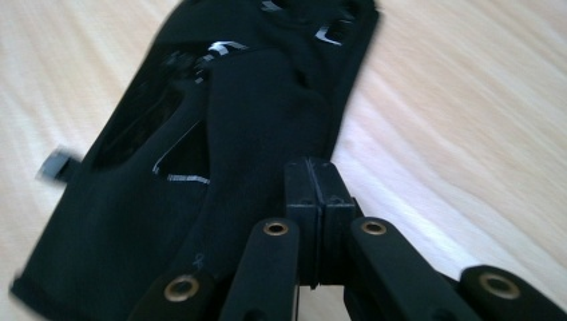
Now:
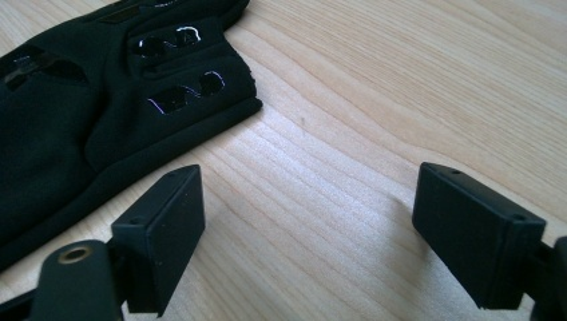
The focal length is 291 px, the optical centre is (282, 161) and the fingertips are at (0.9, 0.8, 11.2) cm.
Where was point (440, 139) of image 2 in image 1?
[479, 182]
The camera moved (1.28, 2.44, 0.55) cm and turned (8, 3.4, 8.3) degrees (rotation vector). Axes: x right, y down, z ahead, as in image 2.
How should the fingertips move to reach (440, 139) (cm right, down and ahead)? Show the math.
Same point in image 1: (479, 182)
Lens distortion: small
Without the rotation = (479, 182) rotated by (-8, -3.4, -8.3) degrees = (461, 195)
Disparity in y = 195 - 139 = 56 px
Pixels from centre = 195 - 161 = 34 px
Depth = (focal length * move down - pixels from centre * move ahead) / disparity = (291 * 2.44 - 34 * 0.55) / 56 = (710.04 - 18.7) / 56 = 691.34 / 56 = 12.3 cm
Right of the camera = (x - centre x) * depth / focal length = (440 - 282) * 12.3 / 291 = 6.7 cm
Down from the camera = (y - centre y) * depth / focal length = (139 - 161) * 12.3 / 291 = -0.9 cm
From the fingertips = (right, down, depth) - fingertips = (6.7, -0.9, 12.3) - (0.9, 0.8, 11.2) = (5.8, -1.7, 1.1) cm
Between the fingers? no
